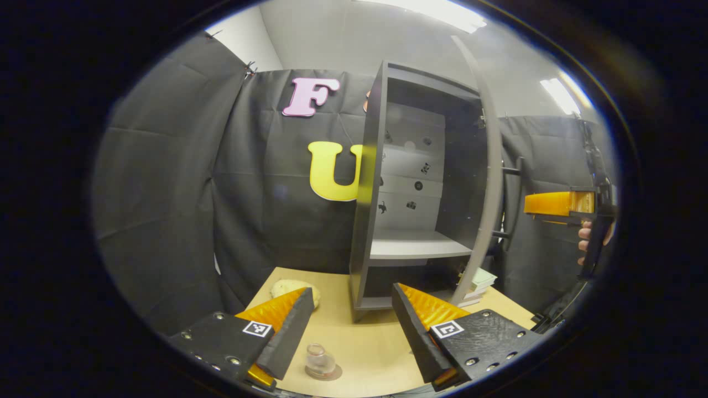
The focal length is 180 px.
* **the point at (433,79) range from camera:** 42 centimeters
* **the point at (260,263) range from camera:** 82 centimeters
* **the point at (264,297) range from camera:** 57 centimeters
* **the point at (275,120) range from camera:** 80 centimeters
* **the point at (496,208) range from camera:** 40 centimeters
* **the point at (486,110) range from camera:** 41 centimeters
